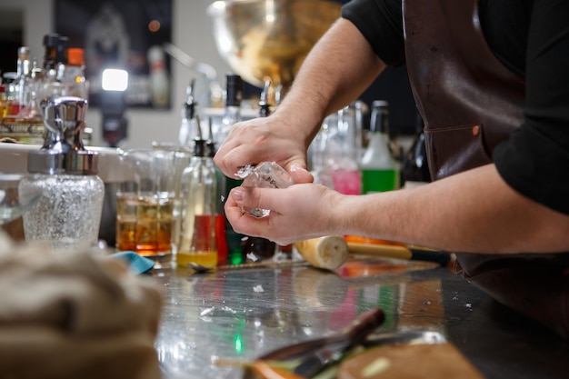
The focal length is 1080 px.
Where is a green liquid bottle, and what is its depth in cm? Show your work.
Location: (379, 154)
Edges: (379, 191), (380, 100)
Apparent size = √((380 - 379)² + (191 - 100)²) = 91 px
Physical size ≈ 17.9 cm
Distance = focal length · physical size / apparent size = 1080 · 17.9 / 91 = 212.4 cm
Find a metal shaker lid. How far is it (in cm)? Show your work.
Location: (64, 140)
Edges: (62, 173), (65, 96)
Apparent size = √((65 - 62)² + (173 - 96)²) = 77 px
Physical size ≈ 9.8 cm
Distance = focal length · physical size / apparent size = 1080 · 9.8 / 77 = 137.5 cm
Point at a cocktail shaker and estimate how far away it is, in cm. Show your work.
Location: (63, 180)
Edges: (63, 247), (64, 96)
Apparent size = √((64 - 63)² + (247 - 96)²) = 151 px
Physical size ≈ 19.5 cm
Distance = focal length · physical size / apparent size = 1080 · 19.5 / 151 = 139.5 cm
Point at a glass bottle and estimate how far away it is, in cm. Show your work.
Location: (231, 181)
Edges: (231, 74), (233, 263)
Apparent size = √((233 - 231)² + (263 - 74)²) = 189 px
Physical size ≈ 31.7 cm
Distance = focal length · physical size / apparent size = 1080 · 31.7 / 189 = 181.1 cm
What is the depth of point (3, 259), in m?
0.91
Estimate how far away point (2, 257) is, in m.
0.91
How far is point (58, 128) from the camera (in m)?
1.39
